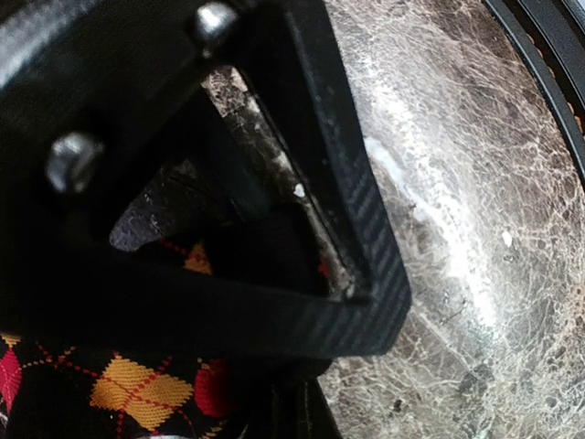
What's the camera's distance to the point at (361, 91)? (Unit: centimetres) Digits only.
9.4
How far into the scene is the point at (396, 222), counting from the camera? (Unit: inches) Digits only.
3.6
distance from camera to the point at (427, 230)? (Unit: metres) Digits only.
0.090
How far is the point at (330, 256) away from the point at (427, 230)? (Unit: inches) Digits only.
1.2
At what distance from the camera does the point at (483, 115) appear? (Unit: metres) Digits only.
0.086
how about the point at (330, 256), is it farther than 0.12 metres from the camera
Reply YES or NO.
NO
